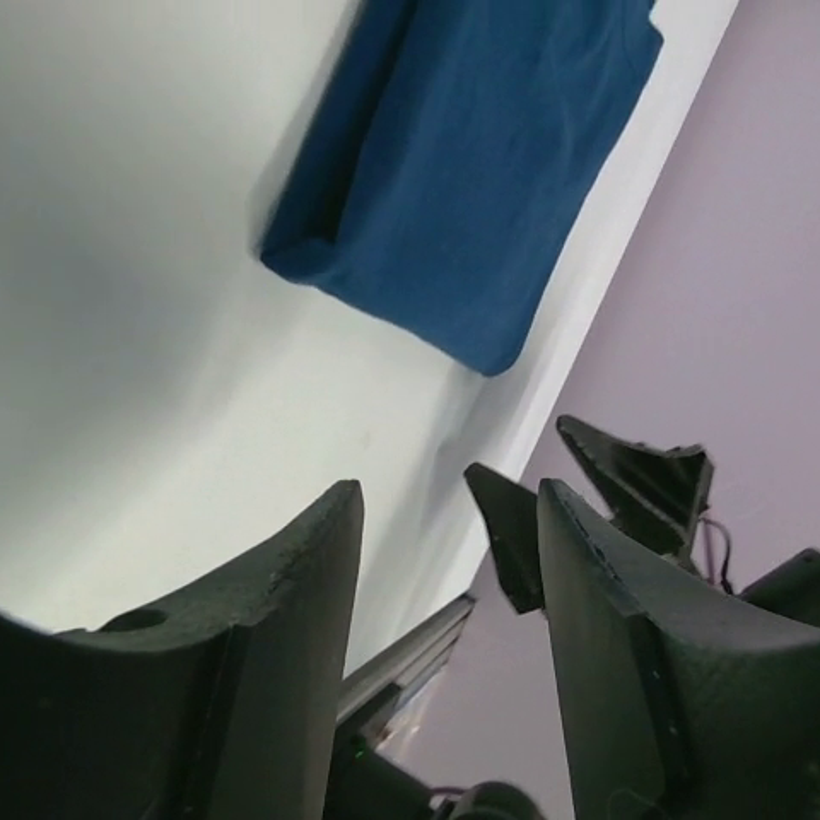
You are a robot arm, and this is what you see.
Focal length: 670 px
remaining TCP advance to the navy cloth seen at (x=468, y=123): 10 centimeters.
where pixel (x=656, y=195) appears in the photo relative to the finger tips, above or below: Above.
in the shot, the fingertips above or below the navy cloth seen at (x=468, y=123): Below.
